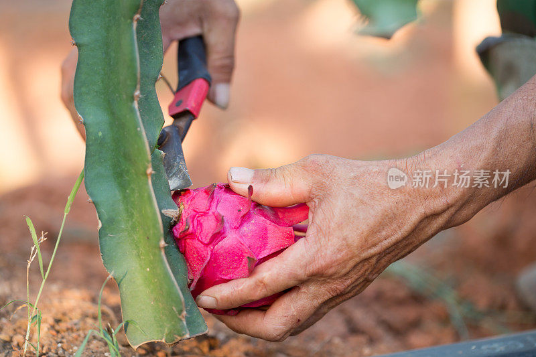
Is the pink dragon fruit at pixel (230, 236) more than 5 cm wide, edge to edge? Write 1 for yes and 0 for no. 1
